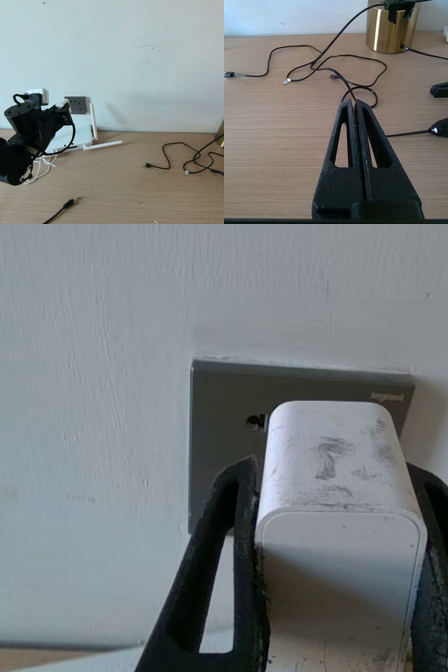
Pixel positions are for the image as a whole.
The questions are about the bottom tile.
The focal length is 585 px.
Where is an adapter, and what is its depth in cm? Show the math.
Location: (339, 534)
Opposite edges: (261, 564), (421, 564)
Size in pixels = 421 - 261 = 160 px
Physical size ≈ 2.7 cm
Depth = focal length · physical size / size in pixels = 585 · 2.7 / 160 = 9.9 cm
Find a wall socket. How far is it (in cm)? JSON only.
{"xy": [221, 427], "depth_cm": 23.9}
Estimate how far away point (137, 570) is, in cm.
30.6
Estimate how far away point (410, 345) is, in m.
0.228
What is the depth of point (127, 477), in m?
0.266
